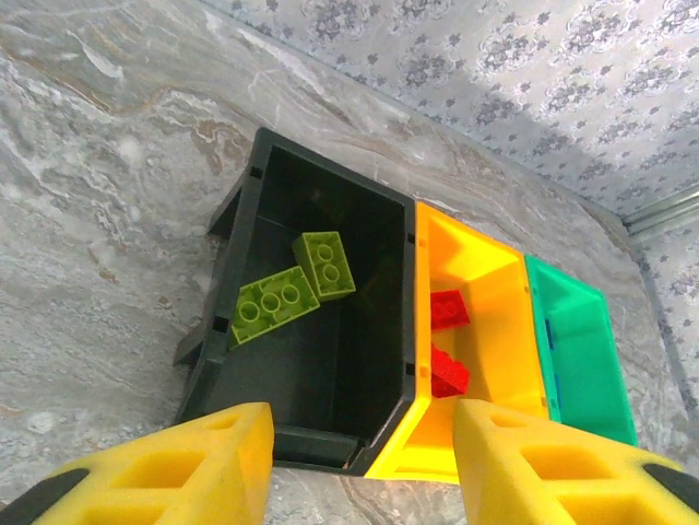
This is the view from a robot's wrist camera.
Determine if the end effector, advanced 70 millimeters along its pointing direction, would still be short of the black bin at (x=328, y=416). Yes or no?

Yes

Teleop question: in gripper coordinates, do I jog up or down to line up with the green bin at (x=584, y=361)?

Down

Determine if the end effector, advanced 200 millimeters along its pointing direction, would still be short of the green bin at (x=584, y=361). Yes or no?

Yes

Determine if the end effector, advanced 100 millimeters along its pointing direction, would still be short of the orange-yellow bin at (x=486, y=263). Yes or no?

Yes

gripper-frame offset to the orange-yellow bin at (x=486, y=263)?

Right by 107 millimeters, then down by 84 millimeters, then forward by 258 millimeters

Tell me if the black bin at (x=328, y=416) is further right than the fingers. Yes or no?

No

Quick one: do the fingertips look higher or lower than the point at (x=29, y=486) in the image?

Higher

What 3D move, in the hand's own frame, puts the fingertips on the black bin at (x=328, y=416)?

Left by 21 millimeters, then down by 148 millimeters, then forward by 150 millimeters

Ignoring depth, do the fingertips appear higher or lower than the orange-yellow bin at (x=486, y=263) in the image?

Lower

